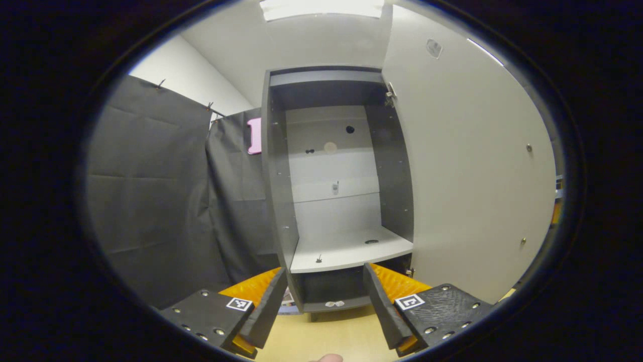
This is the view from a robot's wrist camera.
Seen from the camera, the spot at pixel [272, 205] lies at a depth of 38.8 cm.
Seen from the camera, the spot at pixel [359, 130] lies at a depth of 69.4 cm.
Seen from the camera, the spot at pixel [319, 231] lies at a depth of 67.3 cm.
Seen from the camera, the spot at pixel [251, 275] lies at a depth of 88.5 cm.
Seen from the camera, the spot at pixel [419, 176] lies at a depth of 36.7 cm.
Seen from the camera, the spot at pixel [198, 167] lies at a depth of 91.2 cm.
